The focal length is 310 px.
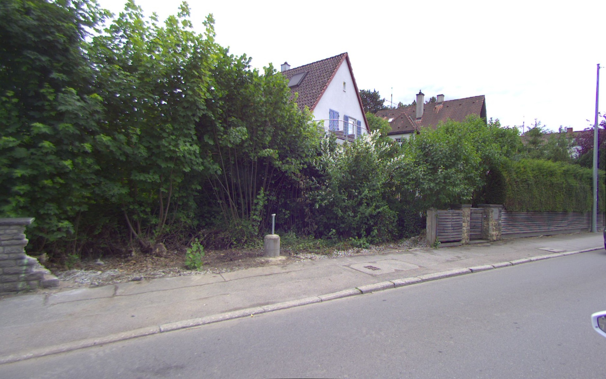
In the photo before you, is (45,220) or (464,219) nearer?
(45,220)

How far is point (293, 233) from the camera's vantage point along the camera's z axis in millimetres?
10278

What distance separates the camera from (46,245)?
20.6ft

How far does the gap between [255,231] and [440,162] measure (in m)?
6.07

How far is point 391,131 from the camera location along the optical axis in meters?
28.8

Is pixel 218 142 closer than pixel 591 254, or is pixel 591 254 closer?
pixel 218 142

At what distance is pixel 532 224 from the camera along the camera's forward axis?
12.9 metres

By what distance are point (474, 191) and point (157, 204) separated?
451 inches

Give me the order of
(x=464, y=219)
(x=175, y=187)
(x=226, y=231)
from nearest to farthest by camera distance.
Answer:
(x=175, y=187) < (x=226, y=231) < (x=464, y=219)

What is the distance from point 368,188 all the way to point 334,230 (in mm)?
1824

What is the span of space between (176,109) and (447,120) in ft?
33.3

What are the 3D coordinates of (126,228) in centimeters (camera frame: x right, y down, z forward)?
(-413, 81, 716)

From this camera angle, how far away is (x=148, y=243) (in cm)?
688

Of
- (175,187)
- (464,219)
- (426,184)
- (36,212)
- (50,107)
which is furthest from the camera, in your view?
(464,219)

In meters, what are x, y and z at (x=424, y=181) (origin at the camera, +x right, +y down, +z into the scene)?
(3.46, -0.29, 9.02)

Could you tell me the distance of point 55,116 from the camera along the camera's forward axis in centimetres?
540

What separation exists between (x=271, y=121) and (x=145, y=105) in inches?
127

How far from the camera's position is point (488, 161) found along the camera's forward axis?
454 inches

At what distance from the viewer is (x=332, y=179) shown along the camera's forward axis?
9286mm

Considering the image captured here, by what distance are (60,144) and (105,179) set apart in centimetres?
108

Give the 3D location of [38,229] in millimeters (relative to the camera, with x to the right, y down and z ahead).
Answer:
(-4736, 636, 5513)

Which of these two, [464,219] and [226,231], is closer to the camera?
[226,231]

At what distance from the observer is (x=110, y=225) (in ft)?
24.2
